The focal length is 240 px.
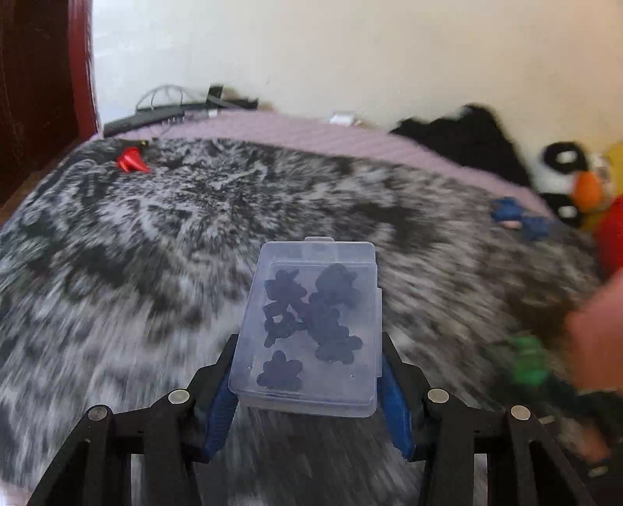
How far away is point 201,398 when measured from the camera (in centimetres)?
7.2

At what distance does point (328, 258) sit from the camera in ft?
0.390

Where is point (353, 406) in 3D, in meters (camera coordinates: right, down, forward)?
(0.019, 0.055, 0.082)

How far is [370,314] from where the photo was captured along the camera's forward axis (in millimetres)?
101

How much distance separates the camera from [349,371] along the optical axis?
0.088m

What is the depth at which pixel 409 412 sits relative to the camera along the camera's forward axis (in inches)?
2.60

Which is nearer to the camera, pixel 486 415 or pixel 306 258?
pixel 486 415

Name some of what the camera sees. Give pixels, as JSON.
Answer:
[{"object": "clear box", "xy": [311, 327]}, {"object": "furry blanket", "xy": [175, 241]}]

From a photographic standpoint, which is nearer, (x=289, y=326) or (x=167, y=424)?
(x=167, y=424)

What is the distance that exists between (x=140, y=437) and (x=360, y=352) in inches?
3.39

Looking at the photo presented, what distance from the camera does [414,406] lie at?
0.068m

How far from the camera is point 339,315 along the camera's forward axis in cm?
10.2

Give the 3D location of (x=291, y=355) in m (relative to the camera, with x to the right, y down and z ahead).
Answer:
(-0.004, 0.038, 0.094)

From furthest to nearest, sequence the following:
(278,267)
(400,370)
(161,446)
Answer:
1. (278,267)
2. (400,370)
3. (161,446)

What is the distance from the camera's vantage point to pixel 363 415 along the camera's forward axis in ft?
0.270

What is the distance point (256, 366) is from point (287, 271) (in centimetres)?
4.5

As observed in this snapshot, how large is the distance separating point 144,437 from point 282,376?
5.6cm

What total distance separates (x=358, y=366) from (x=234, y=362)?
0.160 ft
